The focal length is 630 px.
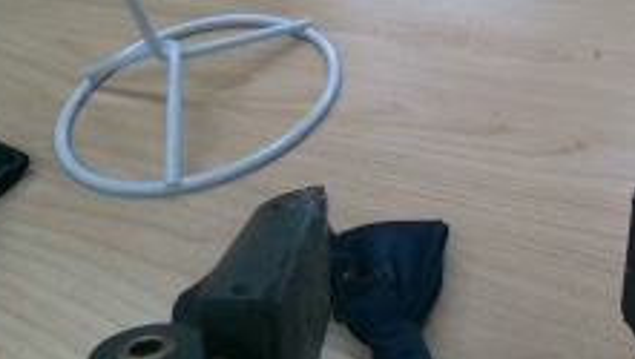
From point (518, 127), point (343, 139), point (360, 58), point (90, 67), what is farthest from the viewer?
point (90, 67)

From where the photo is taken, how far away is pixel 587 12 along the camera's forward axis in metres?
0.302

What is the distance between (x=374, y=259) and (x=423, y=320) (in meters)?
0.026

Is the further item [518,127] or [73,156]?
[73,156]

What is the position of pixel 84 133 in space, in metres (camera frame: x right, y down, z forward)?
(-0.107, -0.021, 0.320)

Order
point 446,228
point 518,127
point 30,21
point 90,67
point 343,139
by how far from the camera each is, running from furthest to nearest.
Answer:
point 30,21
point 90,67
point 343,139
point 518,127
point 446,228

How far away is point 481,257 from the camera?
21.0cm

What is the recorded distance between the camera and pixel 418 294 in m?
0.193

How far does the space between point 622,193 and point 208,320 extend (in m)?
0.188

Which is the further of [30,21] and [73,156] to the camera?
[30,21]

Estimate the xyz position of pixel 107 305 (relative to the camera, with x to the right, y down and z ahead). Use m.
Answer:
(-0.073, 0.045, 0.236)

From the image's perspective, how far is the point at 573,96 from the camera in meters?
0.258

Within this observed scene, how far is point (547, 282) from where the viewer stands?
0.196 m

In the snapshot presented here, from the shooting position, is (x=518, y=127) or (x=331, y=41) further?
(x=331, y=41)

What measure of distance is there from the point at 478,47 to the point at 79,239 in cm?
19.6

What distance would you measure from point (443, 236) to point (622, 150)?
0.085 m

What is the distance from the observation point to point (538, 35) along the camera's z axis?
296 mm

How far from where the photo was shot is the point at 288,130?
28.6cm

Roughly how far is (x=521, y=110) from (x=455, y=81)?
3.7 cm

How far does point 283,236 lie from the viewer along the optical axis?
0.085 metres

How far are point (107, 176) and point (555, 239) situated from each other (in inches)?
7.57

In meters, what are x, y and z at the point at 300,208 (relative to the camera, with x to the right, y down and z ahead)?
(-0.002, 0.004, 0.094)

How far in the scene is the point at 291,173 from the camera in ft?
0.867
